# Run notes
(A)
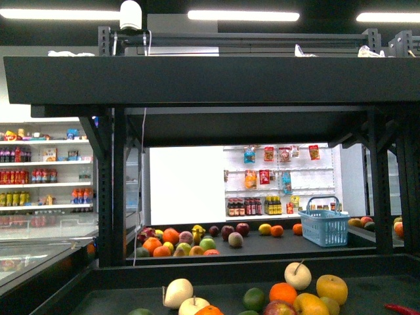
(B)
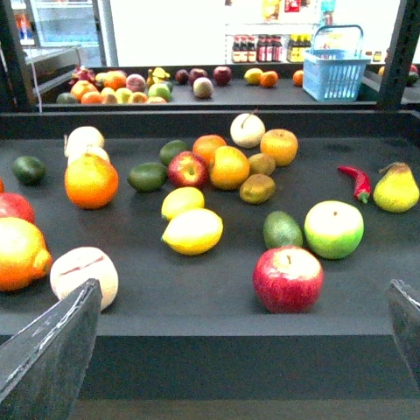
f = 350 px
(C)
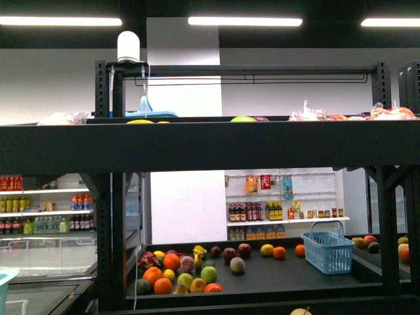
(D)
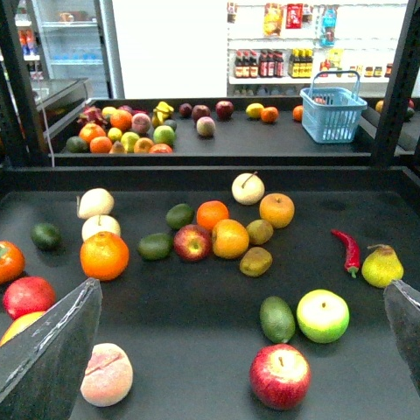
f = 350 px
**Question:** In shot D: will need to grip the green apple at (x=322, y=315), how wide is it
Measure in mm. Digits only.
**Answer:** 83

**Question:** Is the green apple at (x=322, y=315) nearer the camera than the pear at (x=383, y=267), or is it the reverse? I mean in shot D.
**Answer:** green apple

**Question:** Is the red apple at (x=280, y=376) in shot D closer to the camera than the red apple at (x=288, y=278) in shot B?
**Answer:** no

